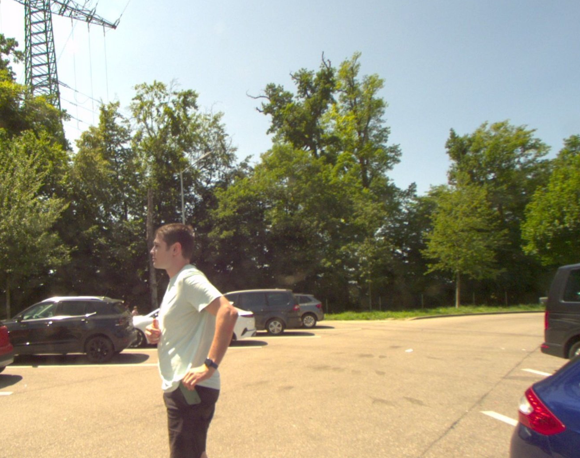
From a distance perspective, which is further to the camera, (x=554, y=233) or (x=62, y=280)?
(x=554, y=233)

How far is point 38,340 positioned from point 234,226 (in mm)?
19547

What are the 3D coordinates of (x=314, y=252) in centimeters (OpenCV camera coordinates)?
(135, 159, 2822)

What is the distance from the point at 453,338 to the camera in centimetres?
1483

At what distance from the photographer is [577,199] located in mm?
30332

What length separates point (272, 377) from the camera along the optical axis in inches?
306

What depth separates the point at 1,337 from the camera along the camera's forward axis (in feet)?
21.1

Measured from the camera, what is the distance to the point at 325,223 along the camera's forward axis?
94.0 feet

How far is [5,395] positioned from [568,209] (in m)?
32.4

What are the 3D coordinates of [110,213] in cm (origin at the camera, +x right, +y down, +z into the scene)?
(-1222, -126, 2617)

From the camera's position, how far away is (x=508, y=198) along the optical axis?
153ft

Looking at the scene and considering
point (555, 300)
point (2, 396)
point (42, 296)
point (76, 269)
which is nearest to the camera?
point (2, 396)

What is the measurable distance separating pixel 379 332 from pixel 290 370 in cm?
893

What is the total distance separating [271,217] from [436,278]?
17227mm

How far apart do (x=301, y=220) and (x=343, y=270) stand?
5.12 meters

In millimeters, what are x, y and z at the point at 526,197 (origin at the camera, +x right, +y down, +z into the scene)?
(20678, -2266, 45140)

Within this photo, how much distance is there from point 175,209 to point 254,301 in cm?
1585

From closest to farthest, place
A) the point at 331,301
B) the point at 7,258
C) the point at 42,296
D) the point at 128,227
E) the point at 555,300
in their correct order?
the point at 555,300
the point at 7,258
the point at 42,296
the point at 128,227
the point at 331,301

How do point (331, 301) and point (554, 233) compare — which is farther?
point (331, 301)

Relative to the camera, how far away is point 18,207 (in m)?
15.2

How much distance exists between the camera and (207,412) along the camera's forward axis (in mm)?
1815

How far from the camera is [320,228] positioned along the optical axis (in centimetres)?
2809

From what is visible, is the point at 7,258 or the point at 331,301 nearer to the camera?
the point at 7,258
